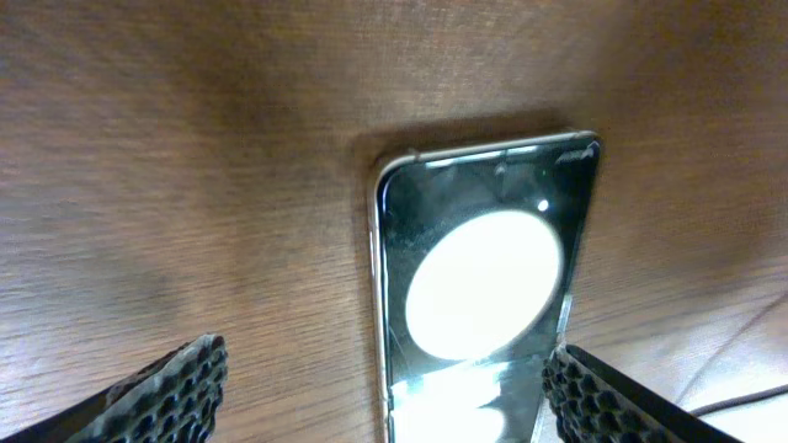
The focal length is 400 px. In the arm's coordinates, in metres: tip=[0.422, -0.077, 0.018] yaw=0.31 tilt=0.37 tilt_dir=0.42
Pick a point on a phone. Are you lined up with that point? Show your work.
Phone: at (480, 207)
Going straight down, the gripper lands at: (357, 299)
Gap right in the image ≈ 0.033 m
Gap up in the image ≈ 0.028 m
Image right, in the arm's axes = (cos(yaw), sin(yaw)) = (cos(0.31), sin(0.31)) = (0.952, 0.305)
Image up, in the arm's axes = (-sin(yaw), cos(yaw)) = (-0.305, 0.952)
Move = gap right × image right + gap up × image up = 0.033 × (0.952, 0.305) + 0.028 × (-0.305, 0.952) = (0.023, 0.037) m
Goal = tip + move = (0.422, -0.077) + (0.023, 0.037) = (0.445, -0.040) m
Distance to move = √(0.023² + 0.037²) = 0.044 m
Lined up (within 0.02 m)? 0.044 ≥ 0.02, so no
